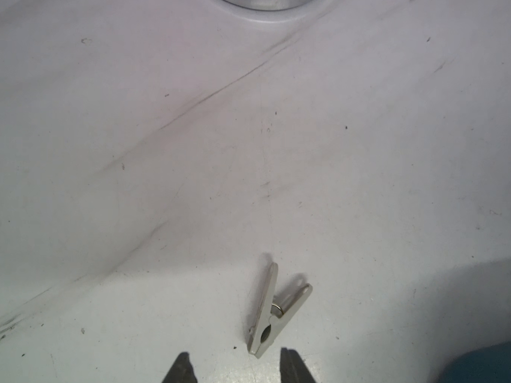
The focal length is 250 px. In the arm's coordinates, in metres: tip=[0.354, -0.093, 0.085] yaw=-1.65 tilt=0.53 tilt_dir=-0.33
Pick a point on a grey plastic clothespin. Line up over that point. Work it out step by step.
Grey plastic clothespin: at (271, 321)
Spot straight below the gripper: (213, 304)
Offset right in the picture ≈ 0.036 m
Offset up in the picture ≈ -0.009 m
Picture right, in the arm's axes = (cos(yaw), sin(yaw)) = (cos(-1.65), sin(-1.65)) = (-0.079, -0.997)
Picture up, in the arm's axes = (-sin(yaw), cos(yaw)) = (0.997, -0.079)
Move = offset right × picture right + offset up × picture up = 0.036 × (-0.079, -0.997) + (-0.009) × (0.997, -0.079) = (-0.012, -0.035) m
New position = tip + move = (0.354, -0.093) + (-0.012, -0.035) = (0.342, -0.128) m
Distance to move = √((-0.012)² + (-0.035)²) = 0.037 m
Lined up already (within 0.02 m)? 0.037 ≥ 0.02, so no
